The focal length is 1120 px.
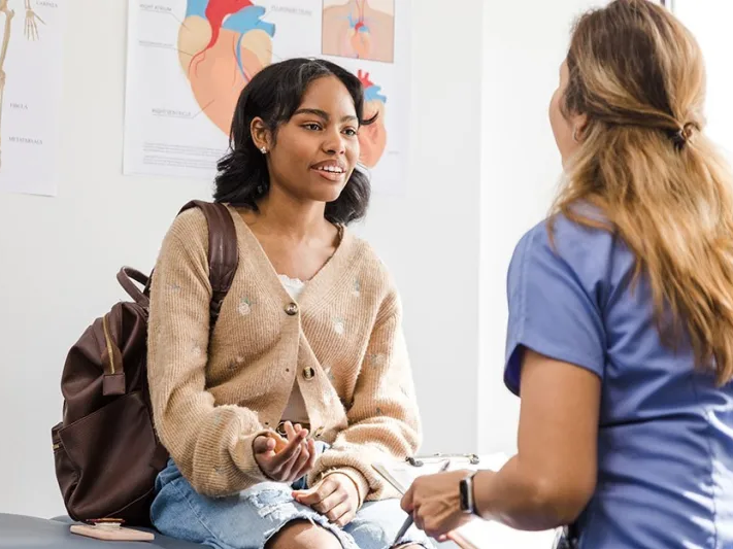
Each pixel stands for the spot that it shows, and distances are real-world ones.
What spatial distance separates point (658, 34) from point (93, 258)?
6.32 ft

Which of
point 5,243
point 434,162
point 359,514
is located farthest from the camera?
point 434,162

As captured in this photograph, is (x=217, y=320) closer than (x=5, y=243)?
Yes

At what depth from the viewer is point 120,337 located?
7.16 feet

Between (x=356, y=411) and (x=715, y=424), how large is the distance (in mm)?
1083

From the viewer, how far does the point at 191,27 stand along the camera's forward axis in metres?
3.08

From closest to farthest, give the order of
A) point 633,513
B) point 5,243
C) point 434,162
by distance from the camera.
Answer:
1. point 633,513
2. point 5,243
3. point 434,162

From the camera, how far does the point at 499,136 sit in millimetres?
3639

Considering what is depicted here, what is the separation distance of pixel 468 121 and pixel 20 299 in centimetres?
142

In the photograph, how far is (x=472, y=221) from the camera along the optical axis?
11.2 ft

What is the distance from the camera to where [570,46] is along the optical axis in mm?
1399

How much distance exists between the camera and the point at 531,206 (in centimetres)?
366

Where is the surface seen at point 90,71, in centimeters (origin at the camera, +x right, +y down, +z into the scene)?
(-73, -53, 295)

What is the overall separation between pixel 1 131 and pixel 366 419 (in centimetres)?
128

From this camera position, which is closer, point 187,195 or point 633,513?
point 633,513

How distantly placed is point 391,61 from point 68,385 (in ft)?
5.24

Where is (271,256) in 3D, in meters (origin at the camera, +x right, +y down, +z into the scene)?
(-0.19, -0.04, 2.24)

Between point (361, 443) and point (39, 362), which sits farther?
point (39, 362)

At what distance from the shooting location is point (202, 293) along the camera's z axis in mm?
2100

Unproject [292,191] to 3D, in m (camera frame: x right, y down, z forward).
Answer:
(-0.15, -0.17, 2.31)

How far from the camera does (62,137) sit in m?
2.90

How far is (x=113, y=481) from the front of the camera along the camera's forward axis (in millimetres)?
2119

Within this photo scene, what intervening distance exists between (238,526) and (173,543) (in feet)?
0.42
